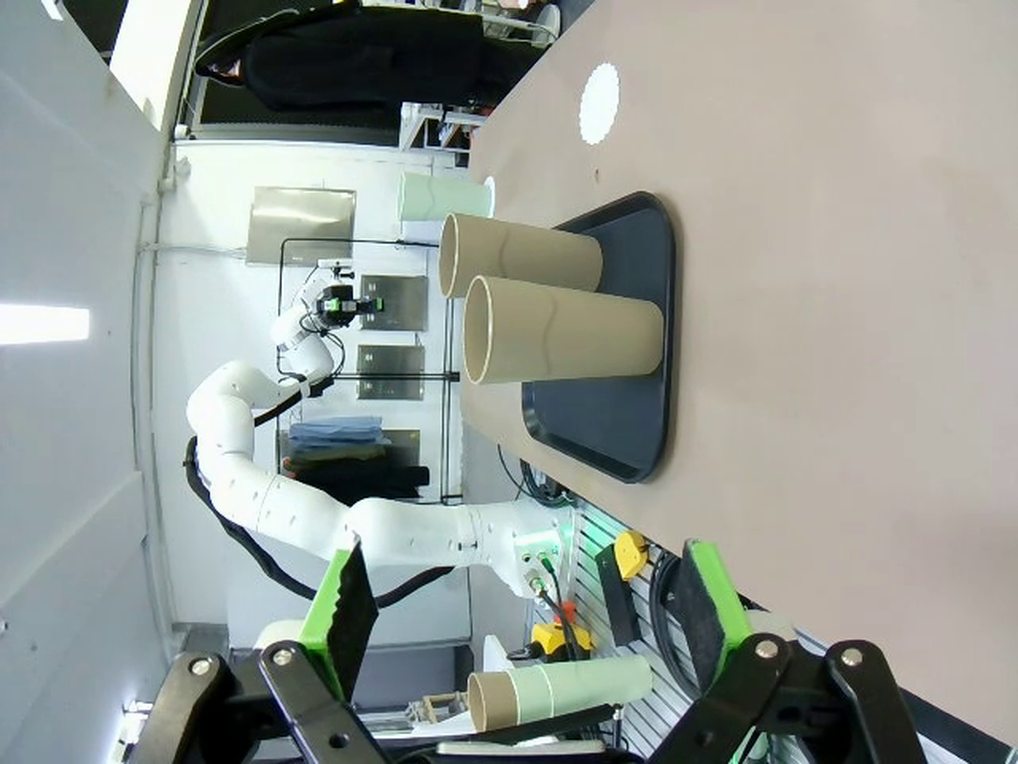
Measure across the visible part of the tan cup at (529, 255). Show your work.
Actual size ≈ 17.0 cm
Edges: (439, 255), (600, 255)
Size in the image = 600 − 439 = 161 px
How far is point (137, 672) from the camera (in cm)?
315.1
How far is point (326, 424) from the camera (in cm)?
406.5
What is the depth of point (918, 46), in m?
0.217
